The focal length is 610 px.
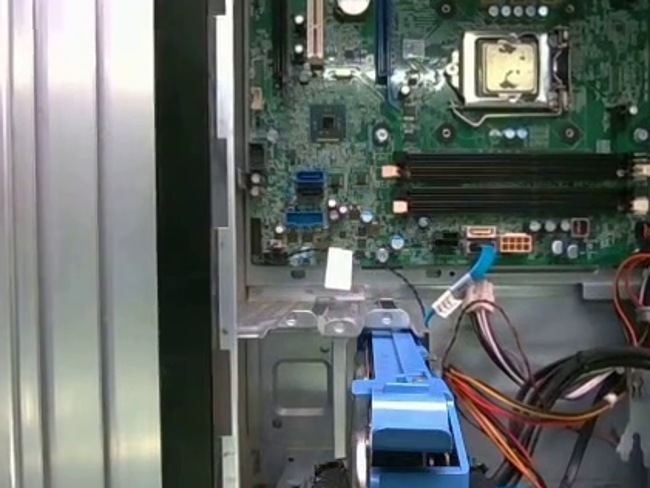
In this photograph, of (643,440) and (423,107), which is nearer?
(643,440)

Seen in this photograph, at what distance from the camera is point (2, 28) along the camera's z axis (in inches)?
15.76

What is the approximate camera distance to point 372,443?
0.122 metres

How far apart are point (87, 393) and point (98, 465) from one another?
4.7cm

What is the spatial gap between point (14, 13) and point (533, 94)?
329mm

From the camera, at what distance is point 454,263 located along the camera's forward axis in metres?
0.368

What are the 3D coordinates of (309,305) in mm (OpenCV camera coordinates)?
(-7, 30, 302)

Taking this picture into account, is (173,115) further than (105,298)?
No

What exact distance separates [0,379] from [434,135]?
31.5 centimetres

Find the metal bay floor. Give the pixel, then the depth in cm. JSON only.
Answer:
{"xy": [301, 393], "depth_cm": 38.7}

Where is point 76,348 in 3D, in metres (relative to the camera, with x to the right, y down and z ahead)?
(-0.158, 0.067, 0.397)

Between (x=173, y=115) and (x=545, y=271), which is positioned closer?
(x=173, y=115)

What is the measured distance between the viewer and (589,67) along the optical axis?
0.363 meters

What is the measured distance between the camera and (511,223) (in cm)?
36.2

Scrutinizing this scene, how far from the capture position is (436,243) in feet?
1.182

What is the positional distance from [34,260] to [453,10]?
0.304 m

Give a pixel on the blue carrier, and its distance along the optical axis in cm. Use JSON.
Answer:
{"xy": [408, 474], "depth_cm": 12.2}

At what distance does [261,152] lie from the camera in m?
0.371

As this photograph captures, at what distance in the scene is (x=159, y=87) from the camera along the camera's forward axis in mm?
217
